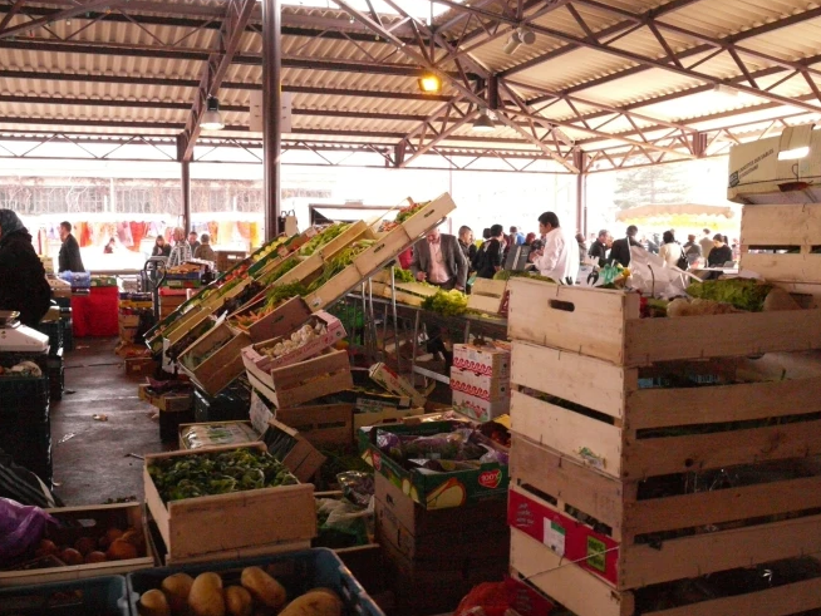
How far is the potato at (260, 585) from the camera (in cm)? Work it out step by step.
Edges: (243, 569), (284, 605)
True span ~ 16.0 cm
Span in pixels = sqrt((284 - 243)**2 + (605 - 569)**2) = 55 px
Focal length ~ 820 px
Depth = focal length * true span / span in pixels = 820 * 16.0 / 55 = 238.5 cm
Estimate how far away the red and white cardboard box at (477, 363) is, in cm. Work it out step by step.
Edges: (452, 357), (510, 364)
True span ~ 39.6 cm
Span in pixels = sqrt((510 - 452)**2 + (364 - 357)**2) = 58 px
Depth = focal length * true span / span in pixels = 820 * 39.6 / 58 = 559.9 cm
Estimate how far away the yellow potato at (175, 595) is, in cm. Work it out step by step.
Edges: (177, 572), (177, 612)
True span ~ 11.7 cm
Span in pixels = 612 - 572 = 40 px
Depth = focal length * true span / span in pixels = 820 * 11.7 / 40 = 239.8 cm
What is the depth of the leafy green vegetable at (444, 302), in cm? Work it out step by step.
Edges: (421, 302), (467, 303)
True span ~ 37.9 cm
Span in pixels = sqrt((467 - 421)**2 + (303 - 302)**2) = 46 px
Depth = focal length * true span / span in pixels = 820 * 37.9 / 46 = 675.6 cm
